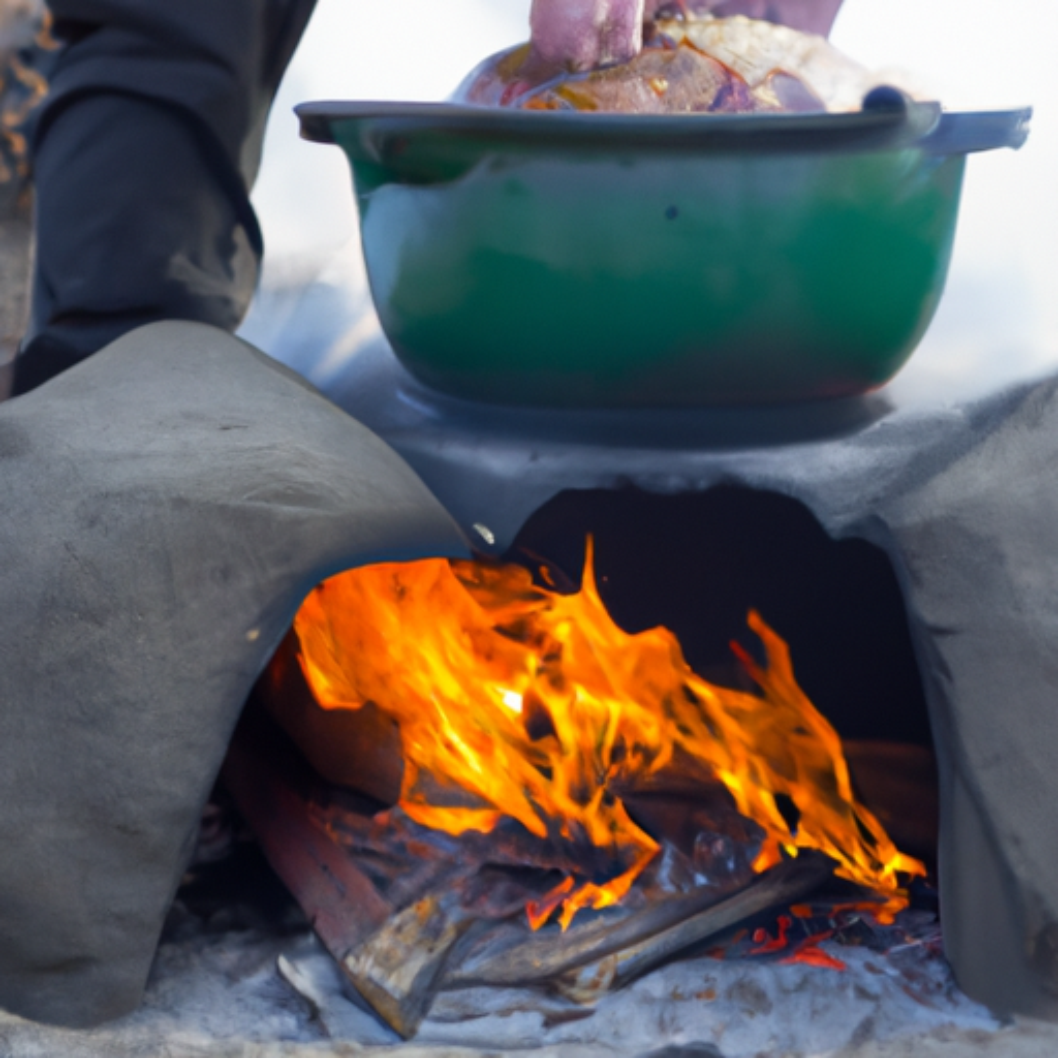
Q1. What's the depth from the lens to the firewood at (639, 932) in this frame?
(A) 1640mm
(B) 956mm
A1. B

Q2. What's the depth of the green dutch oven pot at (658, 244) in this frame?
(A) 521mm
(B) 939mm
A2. B

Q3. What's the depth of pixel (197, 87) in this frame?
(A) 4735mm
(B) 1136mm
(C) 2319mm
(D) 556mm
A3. B

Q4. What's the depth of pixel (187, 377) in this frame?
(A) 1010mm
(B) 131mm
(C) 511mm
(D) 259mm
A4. A

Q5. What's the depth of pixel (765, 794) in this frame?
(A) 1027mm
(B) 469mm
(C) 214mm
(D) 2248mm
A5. A

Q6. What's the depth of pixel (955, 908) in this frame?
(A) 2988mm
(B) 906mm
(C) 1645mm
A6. B

